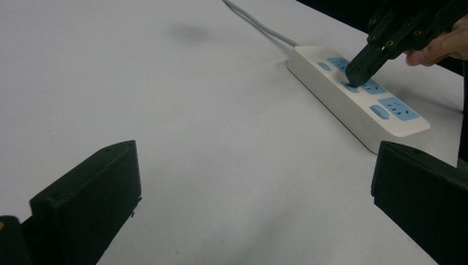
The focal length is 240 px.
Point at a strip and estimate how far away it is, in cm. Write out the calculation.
Location: (330, 82)
Opposite edges: (290, 55), (408, 141)
Span in pixels = √((408 - 290)² + (141 - 55)²) = 146 px
Real span ≈ 16.4 cm
Distance = focal length · real span / span in pixels = 240 · 16.4 / 146 = 27.0 cm
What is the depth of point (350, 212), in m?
0.181
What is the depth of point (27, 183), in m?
0.143
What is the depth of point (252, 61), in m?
0.316
